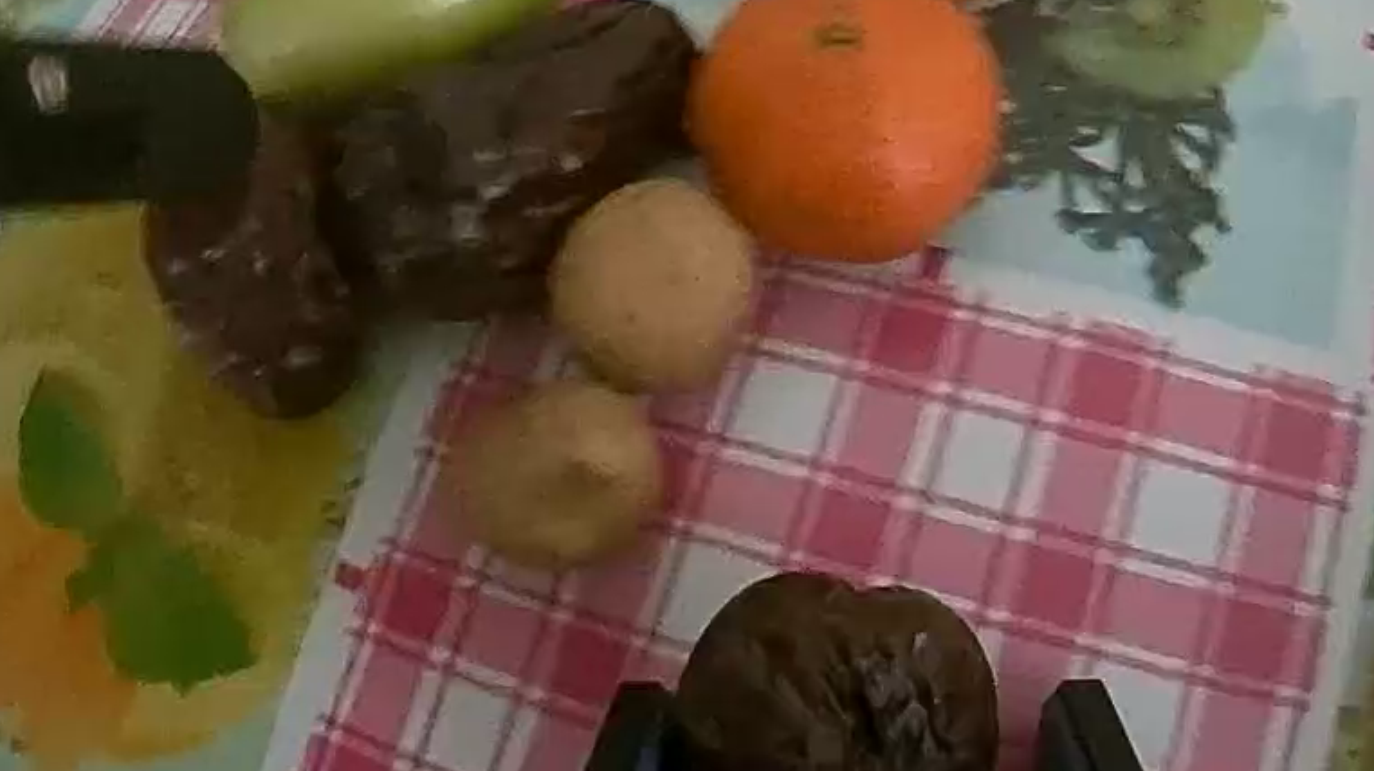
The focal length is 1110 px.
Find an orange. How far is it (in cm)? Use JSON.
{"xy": [850, 98], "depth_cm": 12.3}
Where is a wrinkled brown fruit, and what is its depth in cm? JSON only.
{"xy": [830, 764], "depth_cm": 9.7}
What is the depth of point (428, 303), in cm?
13.2
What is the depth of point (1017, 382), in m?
0.141
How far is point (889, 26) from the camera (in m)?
0.125
